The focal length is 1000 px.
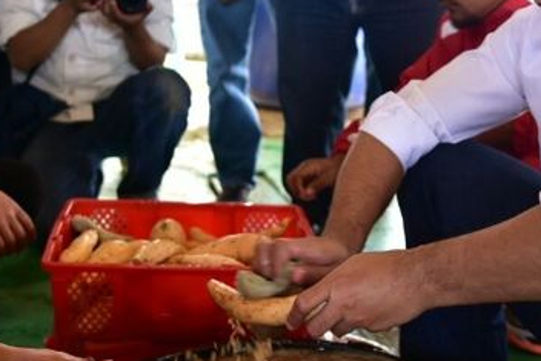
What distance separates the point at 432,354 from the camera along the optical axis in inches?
78.2

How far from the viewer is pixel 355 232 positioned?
1886 mm

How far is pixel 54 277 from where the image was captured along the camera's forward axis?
2.04m

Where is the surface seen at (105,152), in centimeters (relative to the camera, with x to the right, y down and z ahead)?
(-52, -9, 315)

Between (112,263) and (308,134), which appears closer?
(112,263)

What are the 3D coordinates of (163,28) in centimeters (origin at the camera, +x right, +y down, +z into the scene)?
(-34, -48, 315)

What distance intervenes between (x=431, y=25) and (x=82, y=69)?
1.08m

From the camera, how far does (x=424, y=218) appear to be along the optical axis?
76.9 inches

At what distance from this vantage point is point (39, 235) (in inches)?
116

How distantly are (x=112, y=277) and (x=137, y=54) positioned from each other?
119cm

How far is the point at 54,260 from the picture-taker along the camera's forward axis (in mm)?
2179

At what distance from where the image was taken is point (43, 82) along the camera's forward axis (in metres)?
3.10

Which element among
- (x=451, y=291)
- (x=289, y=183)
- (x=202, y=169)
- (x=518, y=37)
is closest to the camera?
(x=451, y=291)

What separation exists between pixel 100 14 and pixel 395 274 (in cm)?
188

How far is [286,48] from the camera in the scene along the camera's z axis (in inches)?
120

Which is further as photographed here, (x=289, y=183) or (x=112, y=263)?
(x=289, y=183)

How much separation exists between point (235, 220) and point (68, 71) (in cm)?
90

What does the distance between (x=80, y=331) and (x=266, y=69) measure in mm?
2565

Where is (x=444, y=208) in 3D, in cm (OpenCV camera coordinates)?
(33, 5, 188)

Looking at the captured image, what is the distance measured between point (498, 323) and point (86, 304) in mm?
835

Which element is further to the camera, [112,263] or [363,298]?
[112,263]

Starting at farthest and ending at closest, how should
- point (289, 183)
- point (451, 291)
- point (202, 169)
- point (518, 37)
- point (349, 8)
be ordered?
point (202, 169), point (349, 8), point (289, 183), point (518, 37), point (451, 291)

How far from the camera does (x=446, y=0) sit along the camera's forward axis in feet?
8.10
